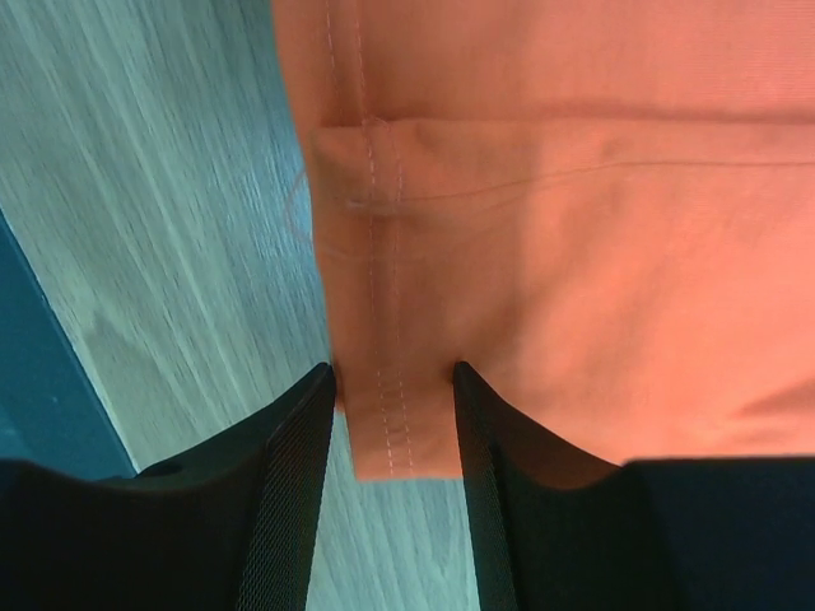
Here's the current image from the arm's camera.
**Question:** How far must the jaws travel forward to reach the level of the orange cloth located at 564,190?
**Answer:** Approximately 1.8 centimeters.

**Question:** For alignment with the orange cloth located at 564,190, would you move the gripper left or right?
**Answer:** Right.

